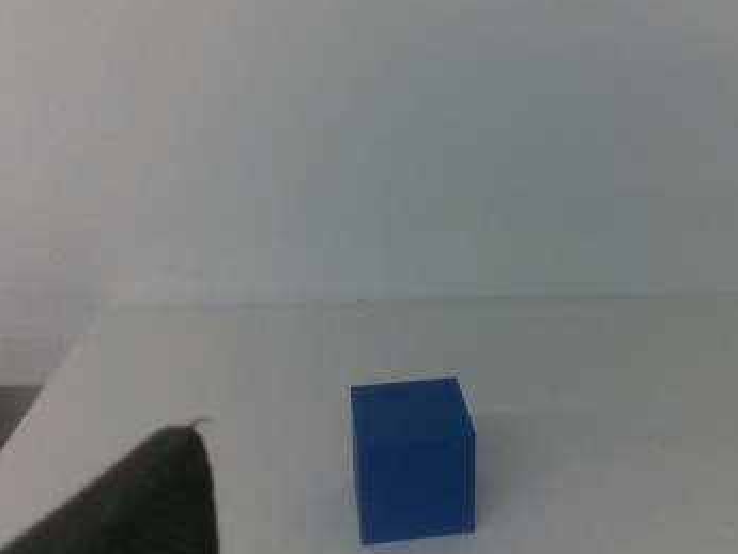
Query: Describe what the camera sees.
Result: A plain blue cube sits on a white tabletop in front of a pale, bare wall. A dark, blurry shape, probably part of the gripper, reaches in from the lower left corner. The lighting is rather dim.
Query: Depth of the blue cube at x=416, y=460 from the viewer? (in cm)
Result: 41.2
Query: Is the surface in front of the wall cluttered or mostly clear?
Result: It is mostly clear, with a lot of empty space.
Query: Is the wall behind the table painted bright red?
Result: No, it's a pale whitish grey.
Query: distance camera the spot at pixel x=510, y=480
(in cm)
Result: 47.1
